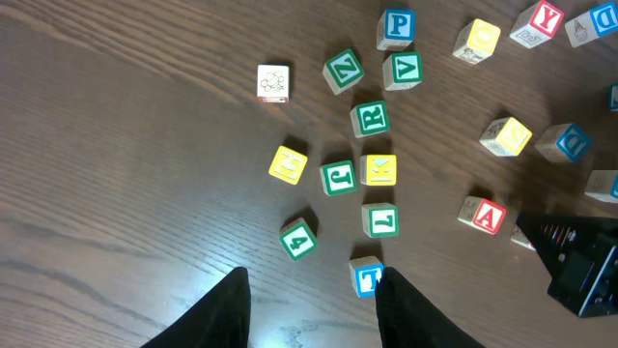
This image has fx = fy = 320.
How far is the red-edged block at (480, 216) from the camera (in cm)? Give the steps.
Actual size ≈ 3.0 cm
Endpoints: (476, 227), (488, 200)
Apparent size = sqrt((488 - 476)^2 + (227 - 200)^2) = 30 px
Depth = focal length * actual size / apparent size = 320 * 3.0 / 30 = 32.0 cm
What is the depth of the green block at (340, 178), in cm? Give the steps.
Actual size ≈ 3.2 cm
Endpoints: (323, 182), (355, 175)
Apparent size = sqrt((355 - 323)^2 + (182 - 175)^2) = 33 px
Depth = focal length * actual size / apparent size = 320 * 3.2 / 33 = 31.0 cm
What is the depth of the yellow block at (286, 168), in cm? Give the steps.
Actual size ≈ 3.0 cm
Endpoints: (282, 180), (294, 151)
Apparent size = sqrt((294 - 282)^2 + (180 - 151)^2) = 31 px
Depth = focal length * actual size / apparent size = 320 * 3.0 / 31 = 31.0 cm
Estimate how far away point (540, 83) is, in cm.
35.3
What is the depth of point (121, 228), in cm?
32.6
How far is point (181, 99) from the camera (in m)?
0.326
